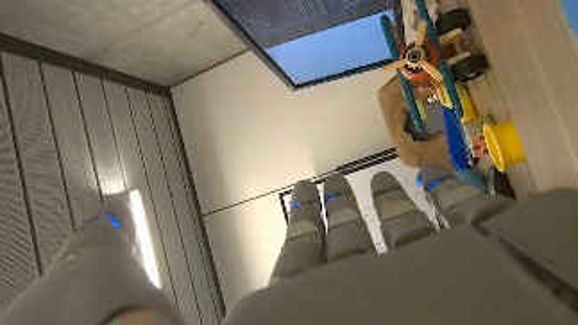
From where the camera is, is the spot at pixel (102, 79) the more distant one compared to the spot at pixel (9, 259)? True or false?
true
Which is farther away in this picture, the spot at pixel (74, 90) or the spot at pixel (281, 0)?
spot at pixel (74, 90)
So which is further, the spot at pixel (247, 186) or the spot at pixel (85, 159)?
spot at pixel (247, 186)
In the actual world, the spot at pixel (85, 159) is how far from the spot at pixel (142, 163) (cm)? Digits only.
41
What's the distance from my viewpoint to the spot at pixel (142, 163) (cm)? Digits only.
224
